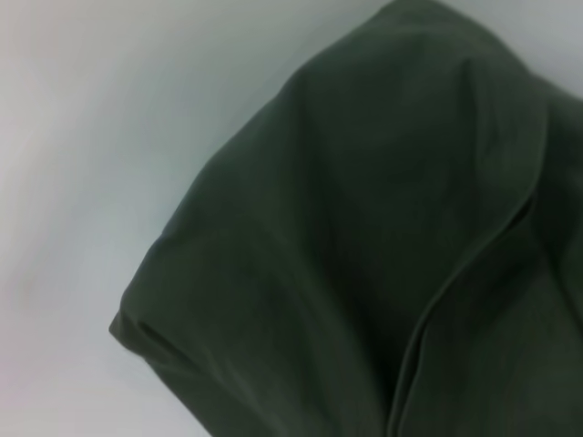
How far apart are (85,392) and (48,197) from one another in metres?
0.107

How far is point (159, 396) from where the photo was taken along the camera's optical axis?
0.268 m

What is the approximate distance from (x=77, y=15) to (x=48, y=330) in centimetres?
19.0

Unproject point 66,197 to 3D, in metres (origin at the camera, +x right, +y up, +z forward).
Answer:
(-0.124, 0.013, 0.300)

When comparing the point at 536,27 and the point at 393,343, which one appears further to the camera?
the point at 536,27

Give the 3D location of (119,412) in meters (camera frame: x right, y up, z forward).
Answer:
(-0.086, -0.093, 0.270)

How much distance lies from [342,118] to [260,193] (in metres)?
0.052

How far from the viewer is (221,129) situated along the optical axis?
0.296 metres

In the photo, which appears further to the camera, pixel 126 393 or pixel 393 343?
pixel 126 393

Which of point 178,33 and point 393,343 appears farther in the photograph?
point 178,33

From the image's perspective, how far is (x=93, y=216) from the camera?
29.5cm

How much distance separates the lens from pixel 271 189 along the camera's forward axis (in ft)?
0.809

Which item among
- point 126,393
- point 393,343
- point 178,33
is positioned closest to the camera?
point 393,343

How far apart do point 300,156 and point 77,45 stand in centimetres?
16.9

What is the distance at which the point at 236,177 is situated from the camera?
0.255 meters

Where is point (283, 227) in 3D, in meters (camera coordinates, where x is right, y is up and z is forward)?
(-0.006, -0.003, 0.240)

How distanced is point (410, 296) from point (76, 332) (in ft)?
0.561

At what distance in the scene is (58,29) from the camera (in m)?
0.340

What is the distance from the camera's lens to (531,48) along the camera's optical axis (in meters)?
0.285

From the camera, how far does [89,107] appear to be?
0.313 m

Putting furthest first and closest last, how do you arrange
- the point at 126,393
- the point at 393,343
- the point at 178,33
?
the point at 178,33
the point at 126,393
the point at 393,343

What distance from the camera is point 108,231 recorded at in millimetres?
291

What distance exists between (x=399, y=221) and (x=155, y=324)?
0.380ft
